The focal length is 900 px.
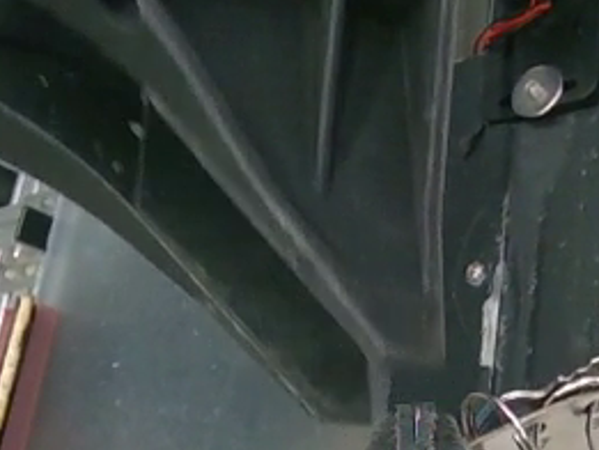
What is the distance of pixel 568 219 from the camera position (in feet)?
1.403

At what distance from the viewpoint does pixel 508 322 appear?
426 millimetres

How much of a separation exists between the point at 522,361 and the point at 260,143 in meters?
0.284

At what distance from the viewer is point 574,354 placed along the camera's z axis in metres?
0.396

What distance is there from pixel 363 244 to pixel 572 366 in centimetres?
26.4

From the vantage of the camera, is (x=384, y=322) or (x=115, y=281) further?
(x=115, y=281)

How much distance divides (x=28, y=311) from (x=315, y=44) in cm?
54.4

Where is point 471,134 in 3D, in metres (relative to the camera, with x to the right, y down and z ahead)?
(0.093, -0.049, 0.488)

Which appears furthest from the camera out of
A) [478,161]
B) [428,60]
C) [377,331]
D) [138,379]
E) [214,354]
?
[138,379]

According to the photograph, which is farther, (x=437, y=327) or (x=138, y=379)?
(x=138, y=379)

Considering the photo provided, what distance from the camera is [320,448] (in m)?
0.481

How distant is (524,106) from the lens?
0.466m

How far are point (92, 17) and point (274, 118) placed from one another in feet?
0.111

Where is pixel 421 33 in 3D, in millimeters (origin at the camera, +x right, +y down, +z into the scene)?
(25, -39, 185)

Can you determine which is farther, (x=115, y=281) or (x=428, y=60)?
(x=115, y=281)

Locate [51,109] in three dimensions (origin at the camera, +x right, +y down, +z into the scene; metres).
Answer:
(-0.049, -0.023, 0.196)

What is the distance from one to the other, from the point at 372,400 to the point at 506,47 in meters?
0.348

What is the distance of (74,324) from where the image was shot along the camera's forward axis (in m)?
0.702

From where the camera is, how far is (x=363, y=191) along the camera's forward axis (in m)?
0.168

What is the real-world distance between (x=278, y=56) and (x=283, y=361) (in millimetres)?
60

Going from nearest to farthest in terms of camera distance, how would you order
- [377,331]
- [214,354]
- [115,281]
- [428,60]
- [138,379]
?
[377,331], [428,60], [214,354], [138,379], [115,281]

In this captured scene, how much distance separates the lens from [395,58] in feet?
0.611

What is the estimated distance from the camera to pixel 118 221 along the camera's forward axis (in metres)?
0.197
